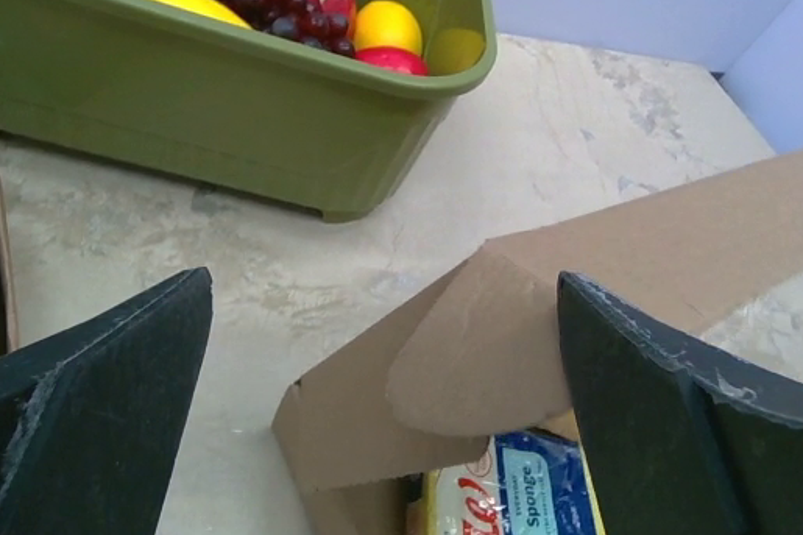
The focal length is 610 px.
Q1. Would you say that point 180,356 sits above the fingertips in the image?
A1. No.

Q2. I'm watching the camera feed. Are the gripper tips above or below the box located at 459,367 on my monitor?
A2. The gripper tips appear above the box located at 459,367 in the frame.

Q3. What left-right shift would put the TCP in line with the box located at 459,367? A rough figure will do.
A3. Probably 2 cm right.

